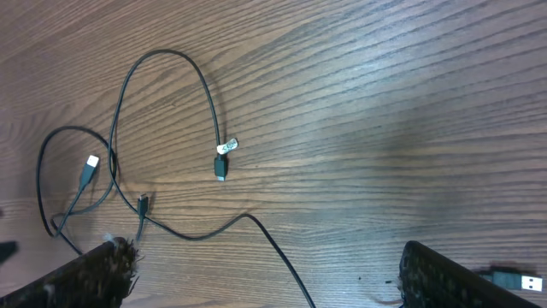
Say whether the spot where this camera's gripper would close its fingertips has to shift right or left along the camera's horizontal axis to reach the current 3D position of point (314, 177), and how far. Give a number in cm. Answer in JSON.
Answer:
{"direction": "right", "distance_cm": 4.2}

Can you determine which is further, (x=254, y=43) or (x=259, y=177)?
(x=259, y=177)

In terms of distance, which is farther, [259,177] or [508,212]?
[259,177]

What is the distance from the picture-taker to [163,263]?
1.207ft

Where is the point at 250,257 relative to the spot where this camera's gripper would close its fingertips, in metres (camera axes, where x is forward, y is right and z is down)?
(0.219, -0.023, 0.084)

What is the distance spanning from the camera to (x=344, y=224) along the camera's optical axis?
26.5 cm

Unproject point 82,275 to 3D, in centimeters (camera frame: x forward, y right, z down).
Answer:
(6.9, -4.7, 3.1)

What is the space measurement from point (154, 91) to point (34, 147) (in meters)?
0.263

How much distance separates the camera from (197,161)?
1.036 feet

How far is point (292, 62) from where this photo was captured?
0.837ft

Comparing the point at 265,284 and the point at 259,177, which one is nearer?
the point at 259,177

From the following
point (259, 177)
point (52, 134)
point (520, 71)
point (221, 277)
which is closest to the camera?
point (520, 71)

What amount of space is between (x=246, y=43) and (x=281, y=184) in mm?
143

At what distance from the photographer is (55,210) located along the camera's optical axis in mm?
437

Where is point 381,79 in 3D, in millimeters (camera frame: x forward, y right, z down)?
(230, 92, -60)

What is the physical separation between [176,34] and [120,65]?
9.0 centimetres

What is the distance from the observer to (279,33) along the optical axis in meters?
0.254

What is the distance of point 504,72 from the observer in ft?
0.654

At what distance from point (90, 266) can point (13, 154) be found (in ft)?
1.754

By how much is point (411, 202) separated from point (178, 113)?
0.254m

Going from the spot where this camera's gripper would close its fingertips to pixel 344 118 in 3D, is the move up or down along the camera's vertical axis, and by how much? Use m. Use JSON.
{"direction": "up", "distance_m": 0.065}

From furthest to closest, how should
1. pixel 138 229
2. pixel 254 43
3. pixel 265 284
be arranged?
pixel 138 229, pixel 265 284, pixel 254 43

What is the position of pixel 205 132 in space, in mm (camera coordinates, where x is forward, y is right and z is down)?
(304, -72, -22)

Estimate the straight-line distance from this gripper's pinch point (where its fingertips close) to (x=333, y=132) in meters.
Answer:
0.176

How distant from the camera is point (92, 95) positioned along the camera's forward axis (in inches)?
14.11

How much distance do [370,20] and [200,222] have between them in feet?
0.899

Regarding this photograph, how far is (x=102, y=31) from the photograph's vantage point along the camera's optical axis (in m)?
0.332
